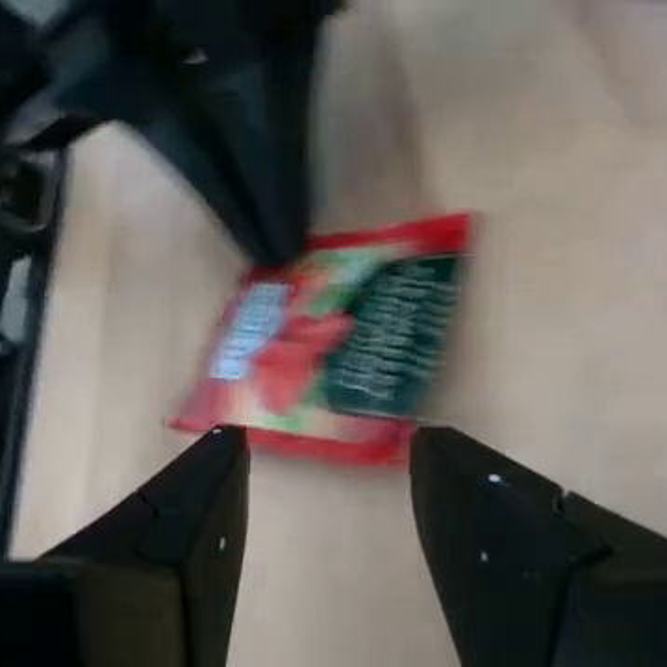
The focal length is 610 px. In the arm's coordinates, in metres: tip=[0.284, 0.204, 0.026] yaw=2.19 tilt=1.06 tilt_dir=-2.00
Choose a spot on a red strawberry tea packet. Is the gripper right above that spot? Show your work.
Red strawberry tea packet: pixel (319, 364)
Going straight down, the gripper lands at: (415, 475)
Gap right in the image ≈ -0.019 m
Gap up in the image ≈ 0.030 m
Image right, in the arm's axes = (cos(yaw), sin(yaw)) = (cos(2.19), sin(2.19)) = (-0.580, 0.814)
Image up, in the arm's axes = (-sin(yaw), cos(yaw)) = (-0.814, -0.580)
Move = gap right * image right + gap up * image up = -0.019 * (-0.580, 0.814) + 0.030 * (-0.814, -0.580) = (-0.013, -0.033) m
Goal = tip + move = (0.284, 0.204) + (-0.013, -0.033) = (0.271, 0.171) m
Distance to move = sqrt((-0.013)^2 + (-0.033)^2) = 0.035 m
Lined up (within 0.02 m)? 0.035 >= 0.02, so no
